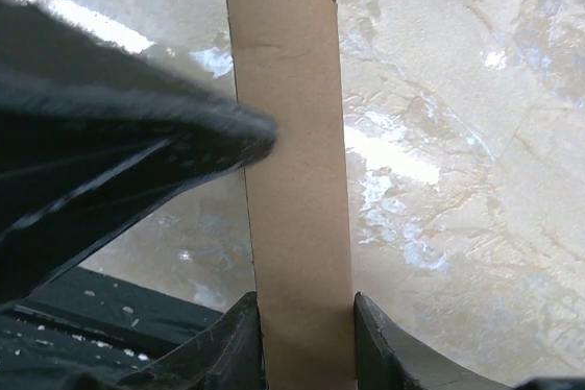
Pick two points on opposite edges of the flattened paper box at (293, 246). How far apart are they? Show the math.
True span ~ 3.0 cm
Edges: (252, 250), (349, 242)
Span in the image = sqrt((349 - 252)**2 + (250 - 242)**2) = 97 px
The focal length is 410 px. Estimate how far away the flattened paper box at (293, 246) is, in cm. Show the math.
Distance = focal length * true span / span in the image = 410 * 3.0 / 97 = 12.7 cm
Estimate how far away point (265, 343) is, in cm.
13.1
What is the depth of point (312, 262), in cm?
12.9
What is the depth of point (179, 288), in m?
0.255
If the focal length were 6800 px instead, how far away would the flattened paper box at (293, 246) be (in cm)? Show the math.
Distance = focal length * true span / span in the image = 6800 * 3.0 / 97 = 210.3 cm
